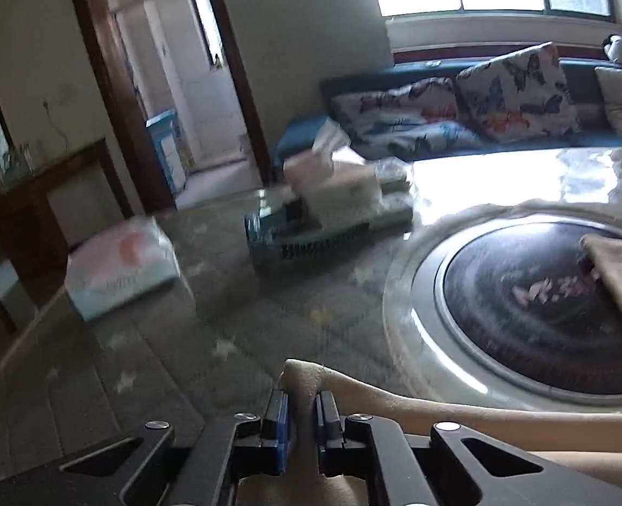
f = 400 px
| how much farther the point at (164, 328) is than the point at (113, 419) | 0.091 m. |
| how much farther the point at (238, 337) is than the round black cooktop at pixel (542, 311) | 0.048 m. |
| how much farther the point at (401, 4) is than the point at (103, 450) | 2.311 m. |
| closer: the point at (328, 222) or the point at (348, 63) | The point at (328, 222). |
